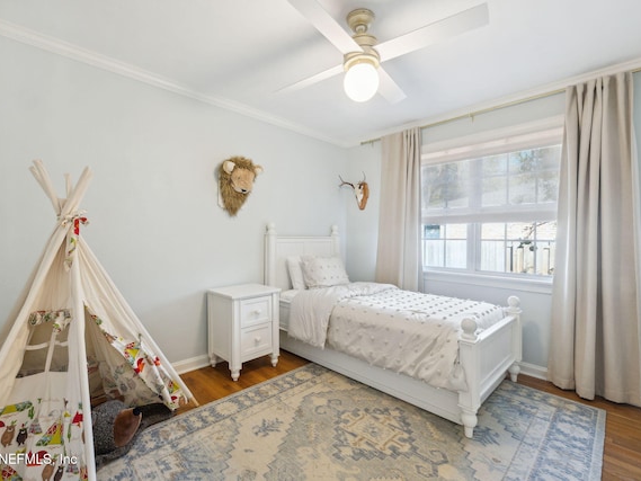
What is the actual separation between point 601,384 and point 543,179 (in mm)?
1685

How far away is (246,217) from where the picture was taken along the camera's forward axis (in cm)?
311

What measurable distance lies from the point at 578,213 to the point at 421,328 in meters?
1.60

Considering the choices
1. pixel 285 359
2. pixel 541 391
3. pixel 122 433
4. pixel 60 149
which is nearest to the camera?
pixel 122 433

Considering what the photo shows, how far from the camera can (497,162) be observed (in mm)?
3023

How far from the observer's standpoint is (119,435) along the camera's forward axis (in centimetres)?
172

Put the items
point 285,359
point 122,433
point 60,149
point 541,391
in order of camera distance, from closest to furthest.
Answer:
point 122,433, point 60,149, point 541,391, point 285,359

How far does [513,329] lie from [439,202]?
1.48m

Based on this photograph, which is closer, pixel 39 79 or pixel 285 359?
pixel 39 79

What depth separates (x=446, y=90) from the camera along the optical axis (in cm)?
272

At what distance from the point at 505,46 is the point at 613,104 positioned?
102cm

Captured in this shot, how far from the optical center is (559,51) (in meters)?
2.16

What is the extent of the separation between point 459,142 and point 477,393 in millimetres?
2378

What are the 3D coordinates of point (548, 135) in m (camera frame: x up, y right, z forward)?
(0.90, 1.95, 2.67)

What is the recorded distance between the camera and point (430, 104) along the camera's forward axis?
299 centimetres

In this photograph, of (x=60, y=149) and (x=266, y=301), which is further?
(x=266, y=301)

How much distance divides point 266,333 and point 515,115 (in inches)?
119

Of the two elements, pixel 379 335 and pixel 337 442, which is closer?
pixel 337 442

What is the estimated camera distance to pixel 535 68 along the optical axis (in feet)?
7.77

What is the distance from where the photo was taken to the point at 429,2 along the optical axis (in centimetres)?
168

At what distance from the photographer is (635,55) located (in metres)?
2.21

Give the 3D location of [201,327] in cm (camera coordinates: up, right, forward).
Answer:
(-80, -111, 280)

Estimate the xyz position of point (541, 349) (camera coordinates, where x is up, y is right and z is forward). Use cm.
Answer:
(-95, 191, 270)
